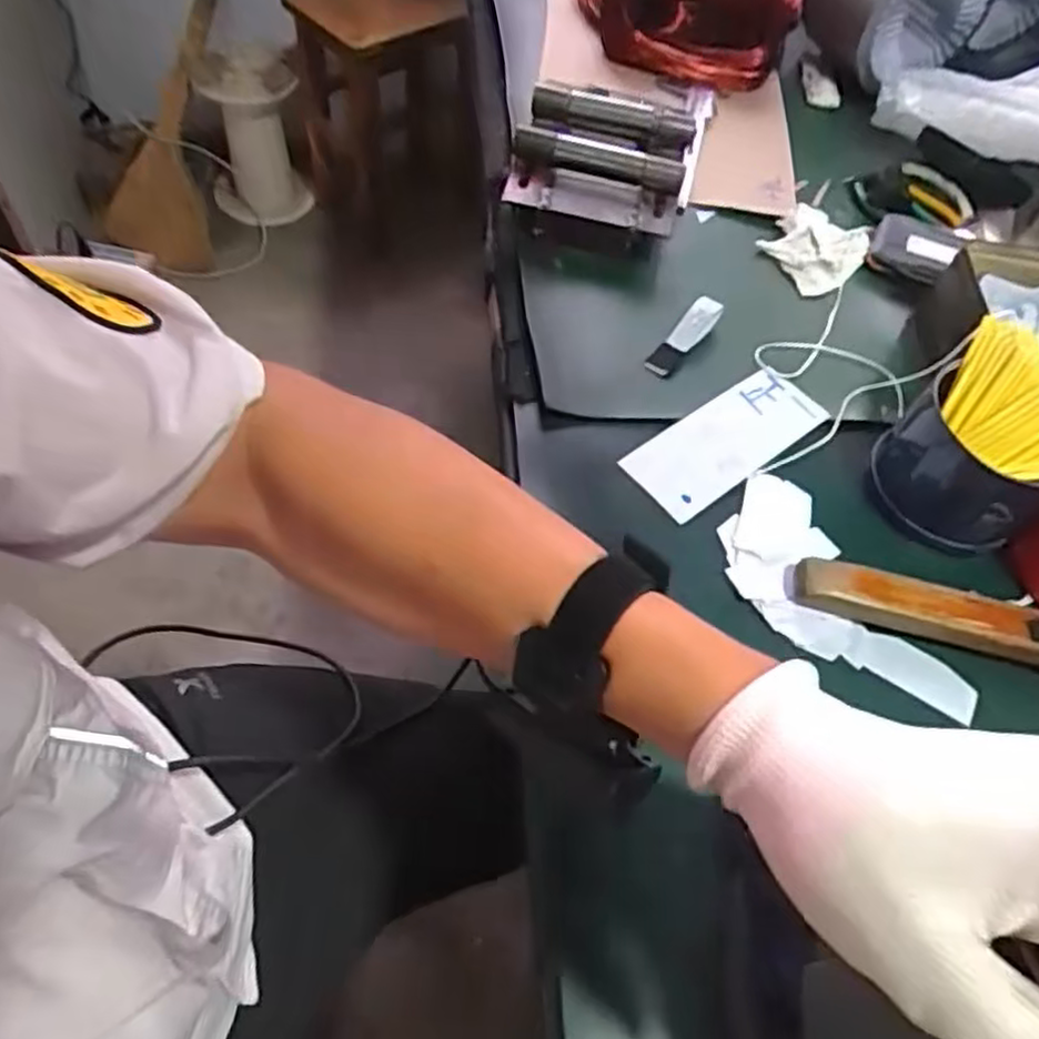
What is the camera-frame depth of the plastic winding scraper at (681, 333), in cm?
56.6
